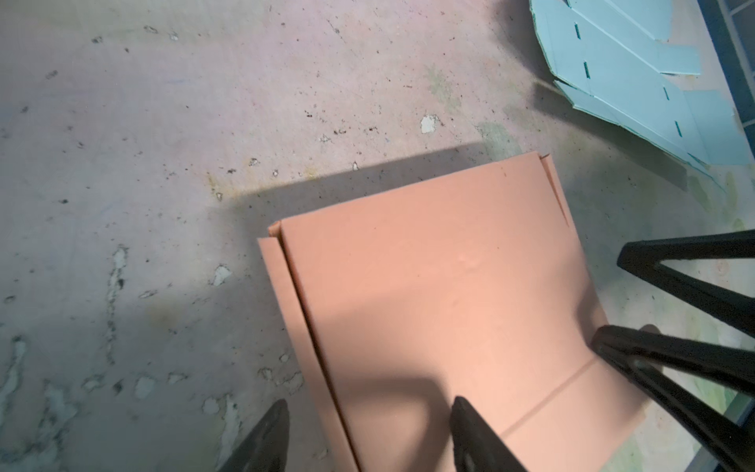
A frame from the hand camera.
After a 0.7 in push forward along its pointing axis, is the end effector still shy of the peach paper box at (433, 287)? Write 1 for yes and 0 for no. 1
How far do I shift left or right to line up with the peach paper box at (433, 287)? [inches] 1.1 to the right
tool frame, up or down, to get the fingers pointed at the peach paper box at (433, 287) up
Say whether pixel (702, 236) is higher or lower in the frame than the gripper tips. higher
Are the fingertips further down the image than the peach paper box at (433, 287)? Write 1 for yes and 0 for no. 1
